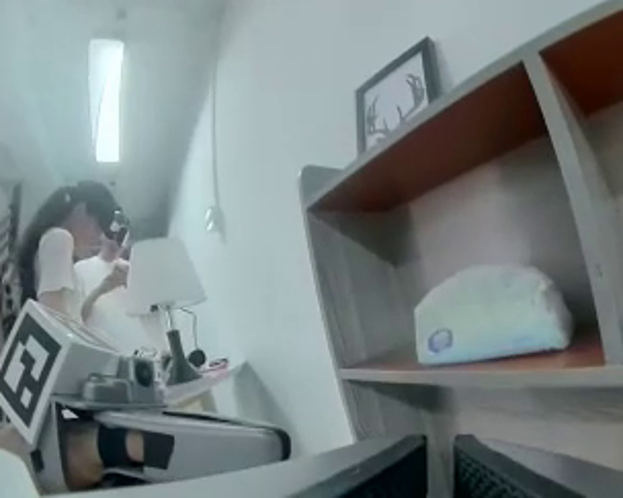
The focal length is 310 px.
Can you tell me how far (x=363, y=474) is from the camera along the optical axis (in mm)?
69

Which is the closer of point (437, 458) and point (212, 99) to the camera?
point (437, 458)

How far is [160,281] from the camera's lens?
82.1 centimetres

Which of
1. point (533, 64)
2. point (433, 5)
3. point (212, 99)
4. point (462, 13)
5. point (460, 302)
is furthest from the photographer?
point (212, 99)

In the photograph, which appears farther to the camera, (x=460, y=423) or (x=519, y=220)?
(x=460, y=423)

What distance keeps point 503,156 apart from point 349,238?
227 millimetres

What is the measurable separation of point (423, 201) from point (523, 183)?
149 mm

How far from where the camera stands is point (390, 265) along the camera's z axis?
45.1 cm

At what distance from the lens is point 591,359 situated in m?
0.128

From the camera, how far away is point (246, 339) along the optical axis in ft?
3.952

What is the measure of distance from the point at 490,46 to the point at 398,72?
0.491 feet

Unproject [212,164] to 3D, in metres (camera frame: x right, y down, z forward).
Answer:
(-0.479, -0.392, 1.555)

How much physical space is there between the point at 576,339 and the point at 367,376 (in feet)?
0.709

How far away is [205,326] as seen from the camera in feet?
6.568

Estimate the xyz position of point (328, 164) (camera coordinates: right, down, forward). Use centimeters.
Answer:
(2.9, -16.3, 61.8)

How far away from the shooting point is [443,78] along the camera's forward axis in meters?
0.365

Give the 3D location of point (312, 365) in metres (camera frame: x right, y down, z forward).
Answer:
(-0.009, 0.277, 0.738)

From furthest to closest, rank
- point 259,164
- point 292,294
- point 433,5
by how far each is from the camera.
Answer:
point 259,164, point 292,294, point 433,5

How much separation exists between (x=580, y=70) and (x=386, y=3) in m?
0.438

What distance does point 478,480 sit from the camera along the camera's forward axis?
70 millimetres

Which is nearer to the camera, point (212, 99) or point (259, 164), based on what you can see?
point (259, 164)

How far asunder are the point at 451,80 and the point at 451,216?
0.180 metres

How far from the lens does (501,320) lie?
0.205 m
